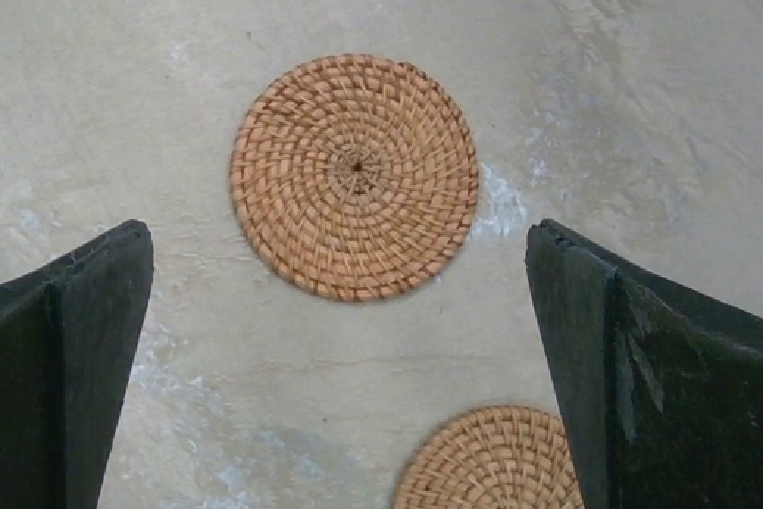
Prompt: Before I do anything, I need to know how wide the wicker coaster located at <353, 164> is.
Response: 10.7 cm

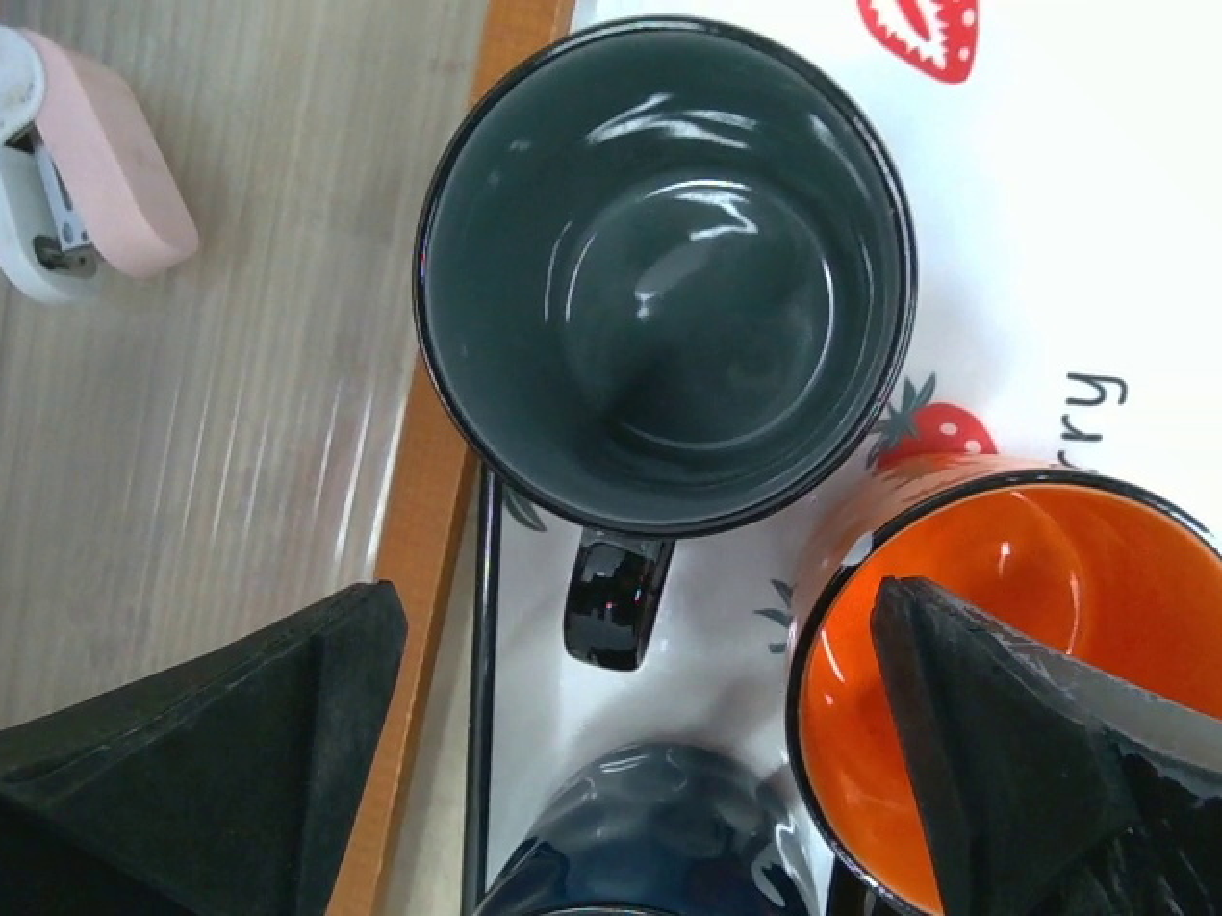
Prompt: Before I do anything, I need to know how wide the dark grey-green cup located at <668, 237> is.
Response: 8.9 cm

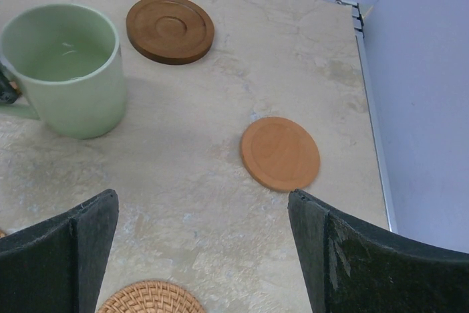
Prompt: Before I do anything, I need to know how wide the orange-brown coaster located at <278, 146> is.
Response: 8.9 cm

